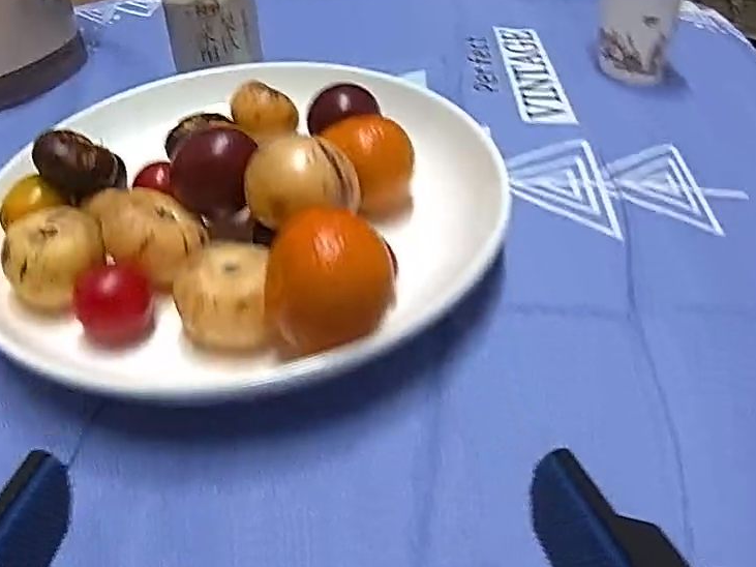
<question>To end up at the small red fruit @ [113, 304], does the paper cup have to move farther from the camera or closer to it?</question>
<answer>closer</answer>
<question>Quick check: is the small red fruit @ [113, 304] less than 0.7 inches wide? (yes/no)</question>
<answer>no</answer>
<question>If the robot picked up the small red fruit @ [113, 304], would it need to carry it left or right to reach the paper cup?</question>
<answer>right</answer>
